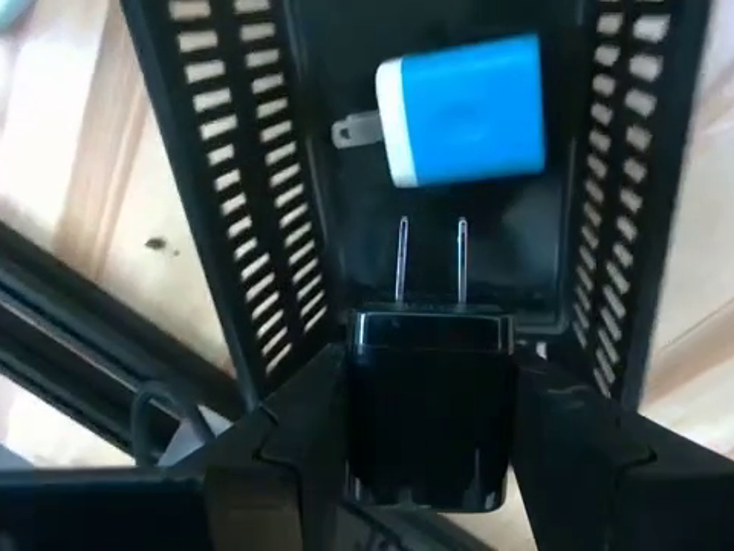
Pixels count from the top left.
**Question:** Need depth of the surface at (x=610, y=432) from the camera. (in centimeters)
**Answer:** About 6.6 centimeters

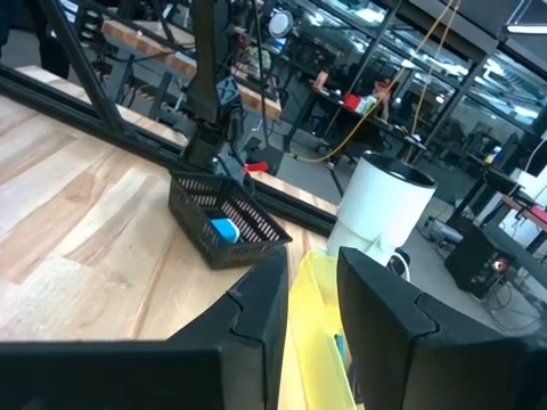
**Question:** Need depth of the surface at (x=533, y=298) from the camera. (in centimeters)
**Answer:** About 306.4 centimeters

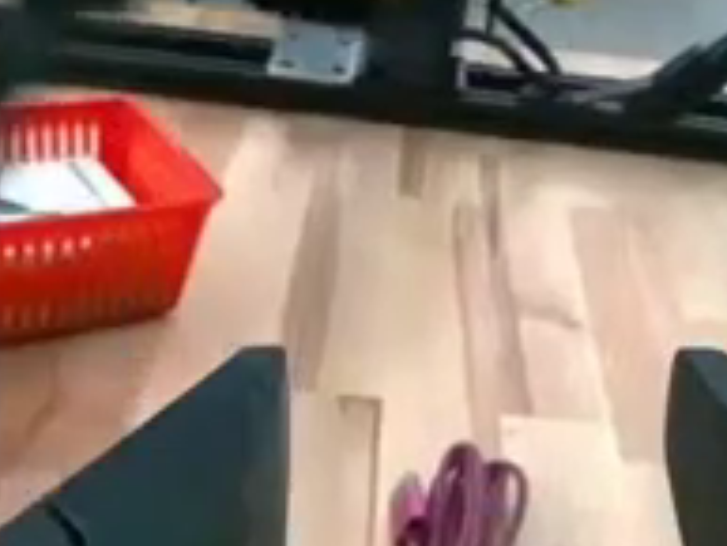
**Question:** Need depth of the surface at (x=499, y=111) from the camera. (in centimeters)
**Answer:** About 70.4 centimeters

